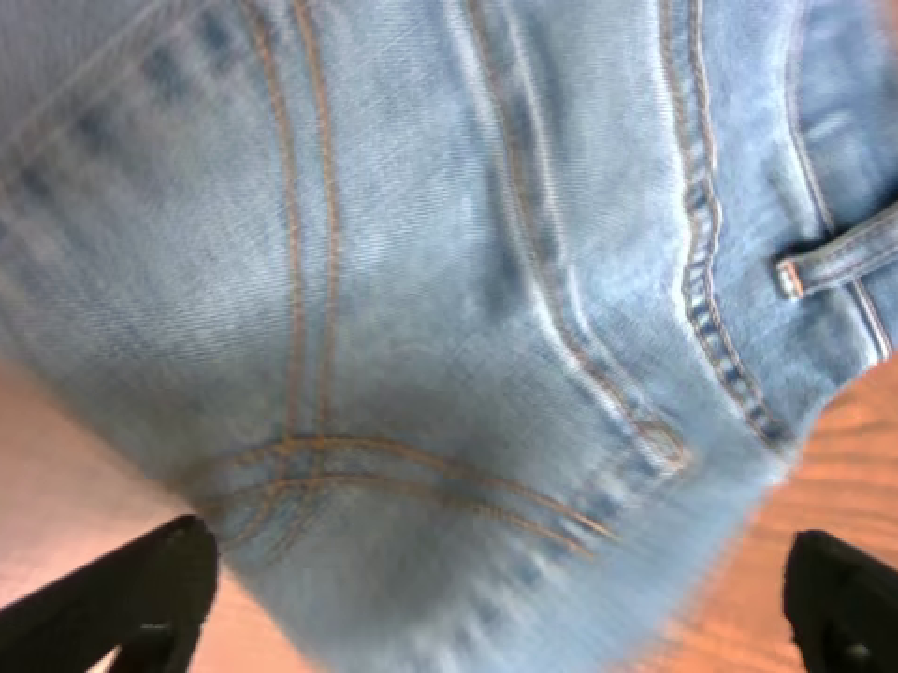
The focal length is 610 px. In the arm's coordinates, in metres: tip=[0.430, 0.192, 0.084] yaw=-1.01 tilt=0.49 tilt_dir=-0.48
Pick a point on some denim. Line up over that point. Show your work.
Denim: at (455, 268)
Spot straight below the gripper: (369, 392)
Error right in the image ~ 0.025 m
Error up in the image ~ 0.035 m
Image right, in the arm's axes = (cos(yaw), sin(yaw)) = (cos(-1.01), sin(-1.01)) = (0.532, -0.847)
Image up, in the arm's axes = (-sin(yaw), cos(yaw)) = (0.847, 0.532)
Move = error right * image right + error up * image up = 0.025 * (0.532, -0.847) + 0.035 * (0.847, 0.532) = (0.043, -0.003) m
Goal = tip + move = (0.430, 0.192) + (0.043, -0.003) = (0.473, 0.189) m
Length of the move = sqrt(0.043**2 + (-0.003)**2) = 0.043 m
Already lined up (within 0.02 m)? 0.043 >= 0.02, so no
